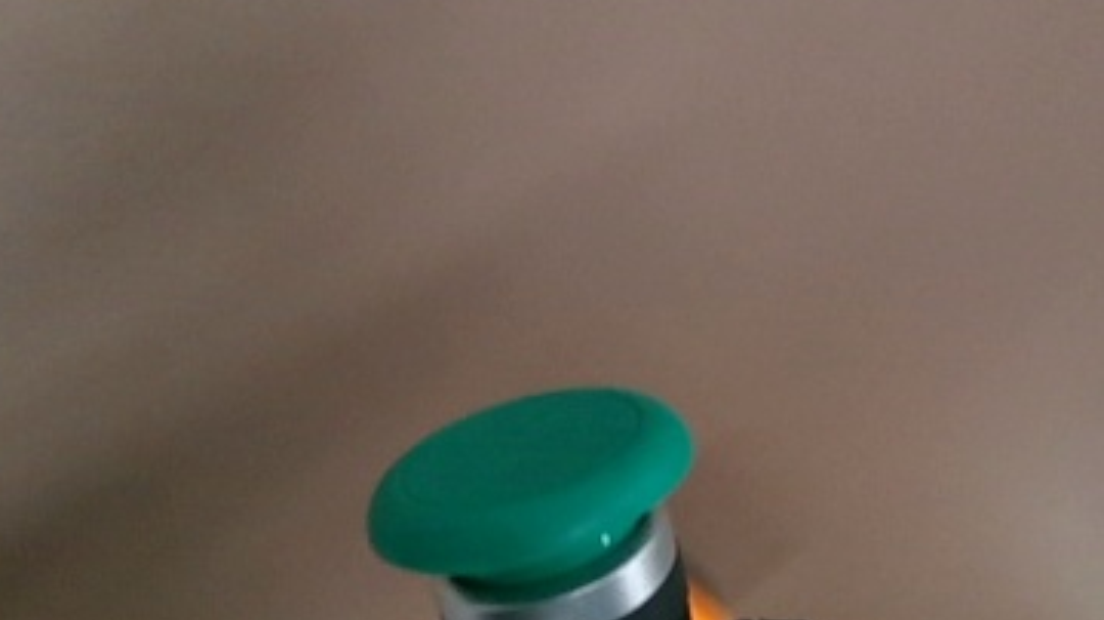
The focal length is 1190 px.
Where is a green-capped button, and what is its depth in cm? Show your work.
Location: (516, 495)
Opposite edges: (378, 489), (673, 489)
Span in pixels = 673 − 378 = 295 px
Physical span ≈ 3.4 cm
Depth = focal length × physical span ÷ span in pixels = 1190 × 3.4 ÷ 295 = 13.7 cm
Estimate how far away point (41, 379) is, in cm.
44.9
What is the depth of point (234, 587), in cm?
50.2
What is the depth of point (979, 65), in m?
0.50
